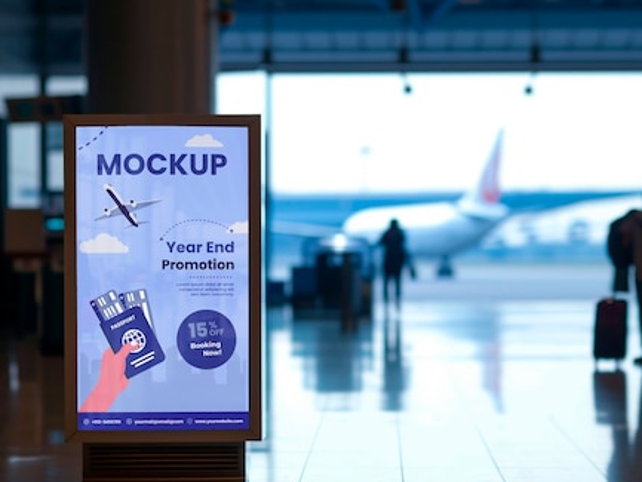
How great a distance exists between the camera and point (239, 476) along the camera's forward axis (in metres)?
5.81

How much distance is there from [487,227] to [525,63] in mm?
22225

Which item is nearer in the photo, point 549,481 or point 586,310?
point 549,481

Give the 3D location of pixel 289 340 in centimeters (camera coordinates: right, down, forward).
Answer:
(-33, 107, 1458)

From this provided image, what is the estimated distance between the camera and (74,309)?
5.66 metres

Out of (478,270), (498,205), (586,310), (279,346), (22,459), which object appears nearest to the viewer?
(22,459)

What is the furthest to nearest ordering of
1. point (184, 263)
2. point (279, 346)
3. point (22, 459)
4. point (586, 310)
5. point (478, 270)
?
point (478, 270) > point (586, 310) > point (279, 346) > point (22, 459) > point (184, 263)

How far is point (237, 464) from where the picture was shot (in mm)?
5808

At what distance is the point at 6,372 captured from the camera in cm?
1111

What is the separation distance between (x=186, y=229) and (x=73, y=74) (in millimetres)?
14551

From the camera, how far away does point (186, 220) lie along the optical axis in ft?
18.6

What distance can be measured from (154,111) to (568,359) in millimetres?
4729

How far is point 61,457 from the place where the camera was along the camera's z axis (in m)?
6.76

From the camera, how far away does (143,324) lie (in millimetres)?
5680

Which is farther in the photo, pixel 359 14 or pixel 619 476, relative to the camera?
pixel 359 14

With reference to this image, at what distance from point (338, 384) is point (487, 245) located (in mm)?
47824

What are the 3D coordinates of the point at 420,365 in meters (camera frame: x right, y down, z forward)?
(0.84, 1.05, 11.39)

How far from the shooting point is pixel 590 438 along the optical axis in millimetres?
7272

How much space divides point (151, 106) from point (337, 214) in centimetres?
4253

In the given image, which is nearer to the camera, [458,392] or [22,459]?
[22,459]

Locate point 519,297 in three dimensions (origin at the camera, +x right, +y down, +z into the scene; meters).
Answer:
(3.81, 1.08, 25.83)

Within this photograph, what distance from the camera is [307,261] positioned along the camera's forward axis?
26.1 meters

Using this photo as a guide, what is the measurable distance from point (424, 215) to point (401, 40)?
2390cm
